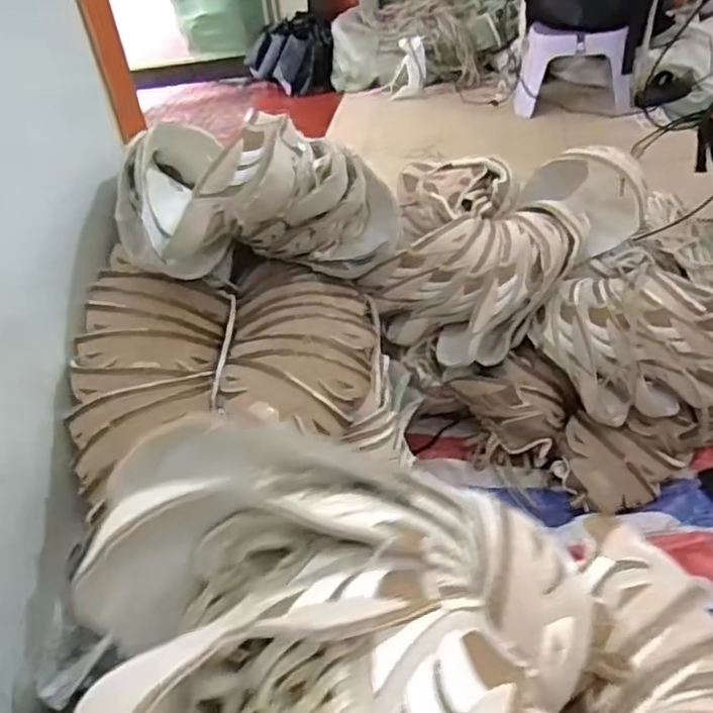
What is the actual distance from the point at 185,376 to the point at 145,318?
8.5cm

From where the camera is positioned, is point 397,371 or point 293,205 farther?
point 397,371

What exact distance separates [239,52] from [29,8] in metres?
1.84

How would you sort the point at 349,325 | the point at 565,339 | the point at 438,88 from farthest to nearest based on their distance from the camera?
the point at 438,88 > the point at 565,339 > the point at 349,325

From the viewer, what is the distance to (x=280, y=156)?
2.340 ft

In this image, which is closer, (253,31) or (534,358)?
(534,358)

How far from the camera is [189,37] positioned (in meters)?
2.50

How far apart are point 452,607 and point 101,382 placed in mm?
546

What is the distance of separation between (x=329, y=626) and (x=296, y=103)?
7.139ft

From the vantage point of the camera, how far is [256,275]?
906 millimetres

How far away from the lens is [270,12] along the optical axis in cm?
230.0

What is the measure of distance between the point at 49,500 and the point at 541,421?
639 millimetres

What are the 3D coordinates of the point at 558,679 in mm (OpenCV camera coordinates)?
(134, 213, 443)

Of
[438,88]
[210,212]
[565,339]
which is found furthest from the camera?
[438,88]

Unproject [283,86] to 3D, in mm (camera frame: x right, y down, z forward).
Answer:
(-241, -890, 2213)

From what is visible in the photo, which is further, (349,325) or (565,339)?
(565,339)

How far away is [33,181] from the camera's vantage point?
744 mm

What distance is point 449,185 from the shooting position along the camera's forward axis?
1026 millimetres

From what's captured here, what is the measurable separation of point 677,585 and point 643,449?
434 mm

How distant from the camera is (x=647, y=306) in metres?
0.87

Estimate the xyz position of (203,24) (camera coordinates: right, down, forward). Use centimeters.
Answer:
(-55.4, -120.1, 243.3)

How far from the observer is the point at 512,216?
95.7cm

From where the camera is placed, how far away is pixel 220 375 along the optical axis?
79.6 cm
